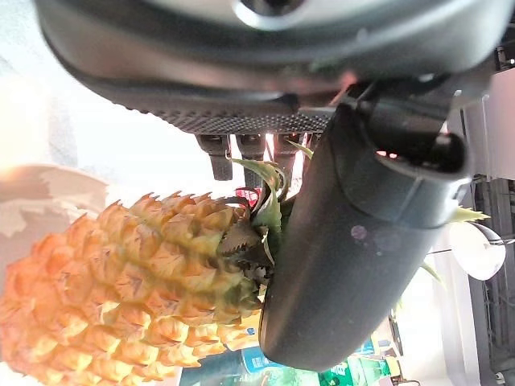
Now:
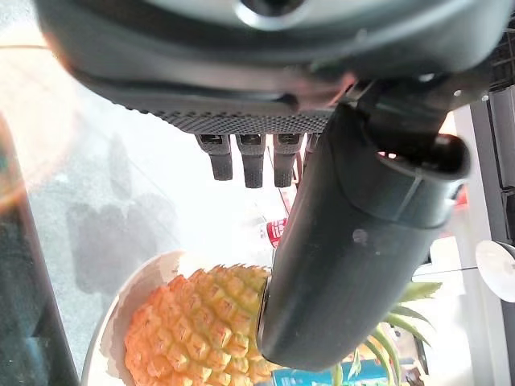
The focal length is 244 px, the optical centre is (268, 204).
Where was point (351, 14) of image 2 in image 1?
on the gripper
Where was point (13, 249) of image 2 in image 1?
out of view
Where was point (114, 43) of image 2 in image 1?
on the gripper
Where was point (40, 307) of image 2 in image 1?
out of view
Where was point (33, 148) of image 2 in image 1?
out of view
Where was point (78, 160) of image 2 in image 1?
out of view
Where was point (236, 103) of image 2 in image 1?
on the gripper
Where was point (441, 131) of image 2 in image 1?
on the gripper
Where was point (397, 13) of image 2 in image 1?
on the gripper
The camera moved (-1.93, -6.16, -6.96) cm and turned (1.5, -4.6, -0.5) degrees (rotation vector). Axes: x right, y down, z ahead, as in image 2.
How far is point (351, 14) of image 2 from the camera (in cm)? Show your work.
Match in image 1: it moves with the camera, so can't triangulate
Estimated depth ≈ 3.7 cm
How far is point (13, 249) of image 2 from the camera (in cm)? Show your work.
Match in image 1: out of view, so can't triangulate
Estimated depth ≈ 15.3 cm
